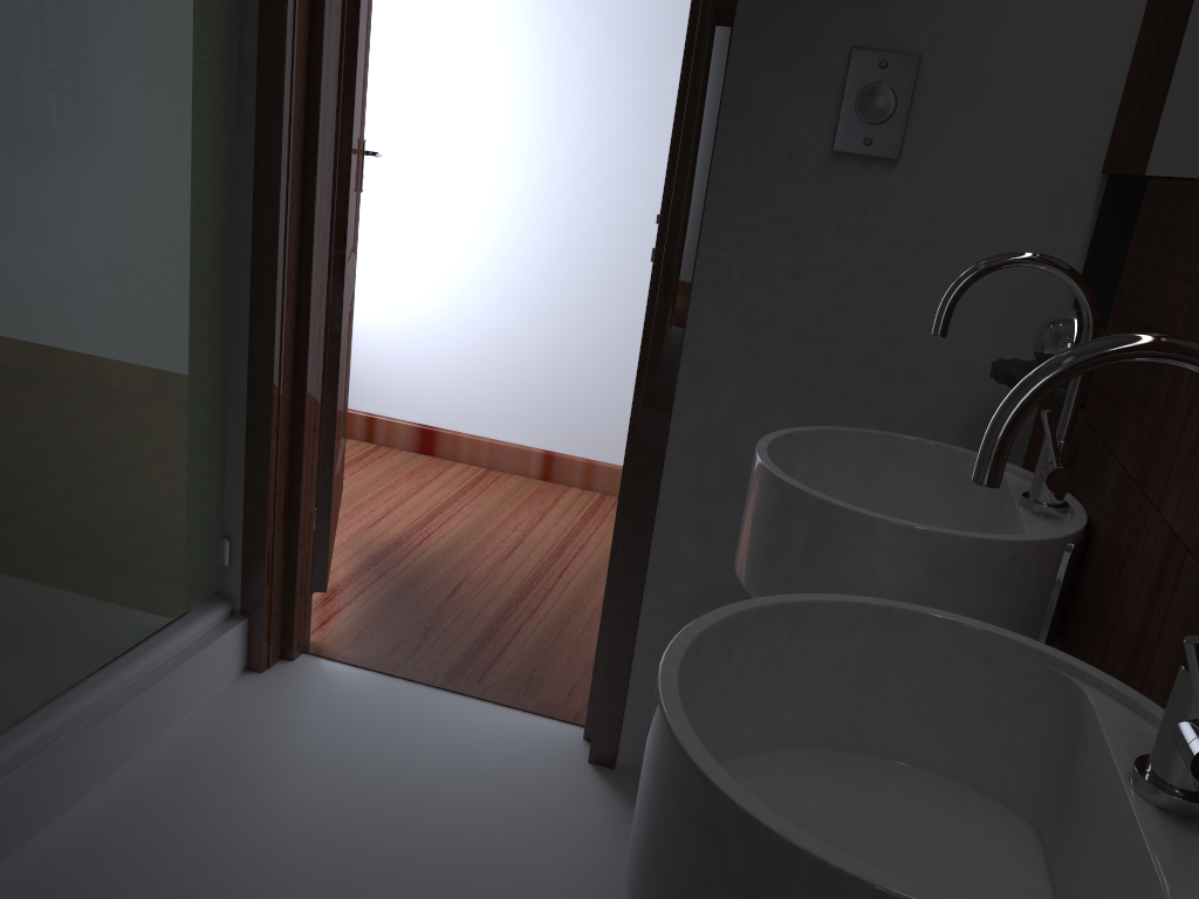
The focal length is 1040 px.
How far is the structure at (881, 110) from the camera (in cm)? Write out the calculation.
Edge pixels: (888, 50), (868, 155)
Actual size: about 17.2 cm
Apparent size = sqrt((888 - 868)^2 + (155 - 50)^2) = 107 px
Distance = focal length * actual size / apparent size = 1040 * 17.2 / 107 = 167.2 cm
